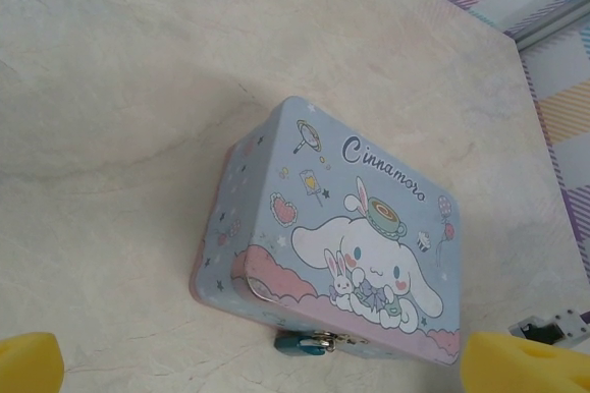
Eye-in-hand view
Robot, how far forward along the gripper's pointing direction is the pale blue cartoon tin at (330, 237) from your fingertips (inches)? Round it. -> 5 in
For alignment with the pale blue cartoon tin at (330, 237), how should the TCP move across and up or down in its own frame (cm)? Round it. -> Right 4 cm / down 5 cm
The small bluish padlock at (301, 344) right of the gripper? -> Yep
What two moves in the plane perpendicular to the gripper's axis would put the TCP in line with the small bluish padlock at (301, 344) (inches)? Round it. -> Right 1 in / down 5 in
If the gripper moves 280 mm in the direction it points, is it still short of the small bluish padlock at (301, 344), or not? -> Nope
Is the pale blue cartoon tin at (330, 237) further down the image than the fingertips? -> Nope
